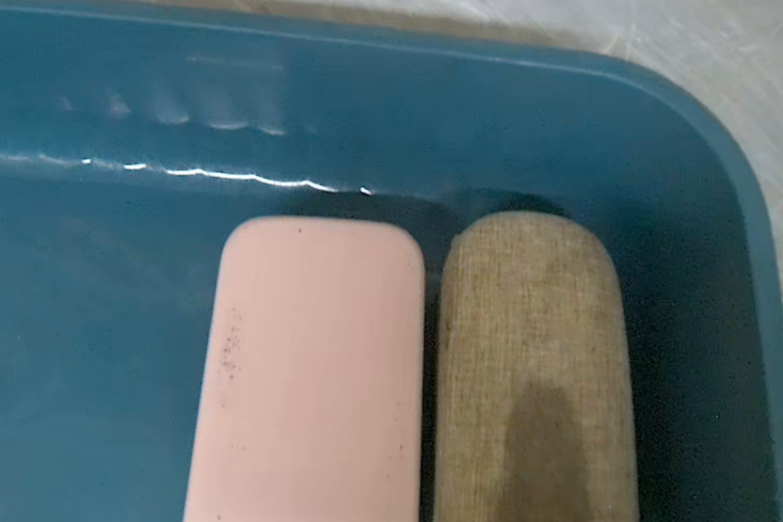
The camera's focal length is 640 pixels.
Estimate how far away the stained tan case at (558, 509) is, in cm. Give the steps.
Actual span ~ 5.9 cm
Edges: (435, 508), (635, 511)
Span in the image = sqrt((635 - 435)**2 + (511 - 508)**2) = 200 px
Distance from the camera = focal length * actual span / span in the image = 640 * 5.9 / 200 = 18.9 cm
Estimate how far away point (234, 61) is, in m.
0.207
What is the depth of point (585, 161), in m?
0.220
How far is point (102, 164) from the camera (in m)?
0.249
